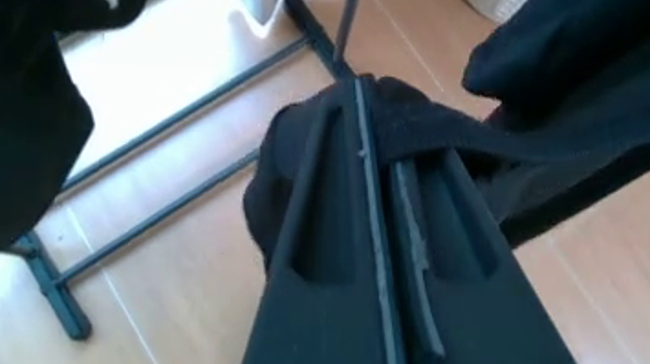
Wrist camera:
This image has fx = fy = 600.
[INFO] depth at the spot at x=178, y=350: 4 feet.
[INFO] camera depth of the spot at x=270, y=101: 4 feet.
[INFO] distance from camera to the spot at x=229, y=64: 4 feet.
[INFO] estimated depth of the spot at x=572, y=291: 4 feet.
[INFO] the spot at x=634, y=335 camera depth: 4 feet.
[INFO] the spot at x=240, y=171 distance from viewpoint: 4 feet.
